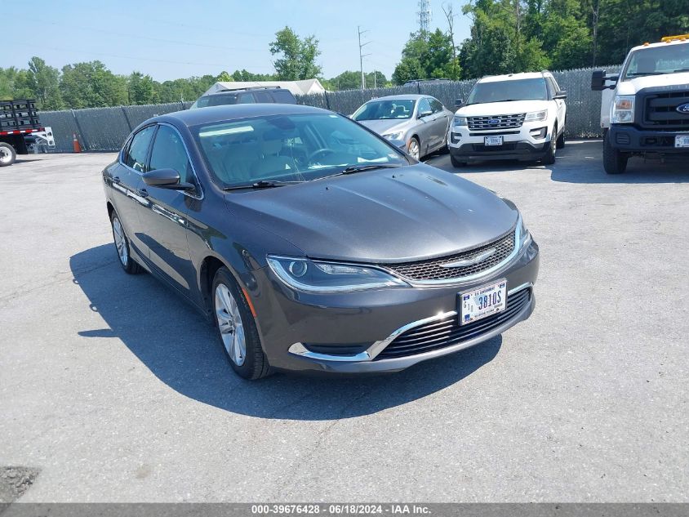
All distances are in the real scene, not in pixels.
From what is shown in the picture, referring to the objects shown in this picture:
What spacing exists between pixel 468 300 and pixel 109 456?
2079 mm

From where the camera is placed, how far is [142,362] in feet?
14.0

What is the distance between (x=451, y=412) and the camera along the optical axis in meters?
3.29

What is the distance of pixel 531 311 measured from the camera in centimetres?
378

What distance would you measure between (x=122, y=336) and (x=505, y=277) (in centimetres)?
306

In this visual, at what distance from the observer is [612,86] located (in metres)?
10.5

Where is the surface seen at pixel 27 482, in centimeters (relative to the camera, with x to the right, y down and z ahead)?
(-158, 112, 297)

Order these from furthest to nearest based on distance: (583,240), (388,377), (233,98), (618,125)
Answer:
(233,98)
(618,125)
(583,240)
(388,377)

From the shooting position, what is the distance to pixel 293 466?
116 inches

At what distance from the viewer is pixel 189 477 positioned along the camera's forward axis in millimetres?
2905

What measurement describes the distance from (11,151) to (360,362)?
23.1 m

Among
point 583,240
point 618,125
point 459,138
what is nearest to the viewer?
point 583,240

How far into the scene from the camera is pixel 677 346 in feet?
12.5

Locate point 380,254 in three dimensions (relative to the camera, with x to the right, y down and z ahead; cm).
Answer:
(19, -2, 318)

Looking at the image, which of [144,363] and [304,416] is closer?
[304,416]

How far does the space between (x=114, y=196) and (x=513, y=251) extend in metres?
4.30

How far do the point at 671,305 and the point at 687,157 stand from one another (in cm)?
656

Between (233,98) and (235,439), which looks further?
(233,98)

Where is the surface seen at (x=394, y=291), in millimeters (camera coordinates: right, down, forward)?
(261, 174, 3101)

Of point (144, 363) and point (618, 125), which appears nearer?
point (144, 363)

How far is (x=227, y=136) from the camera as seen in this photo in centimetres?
446

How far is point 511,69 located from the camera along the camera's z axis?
53802 millimetres

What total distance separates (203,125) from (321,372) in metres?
2.32
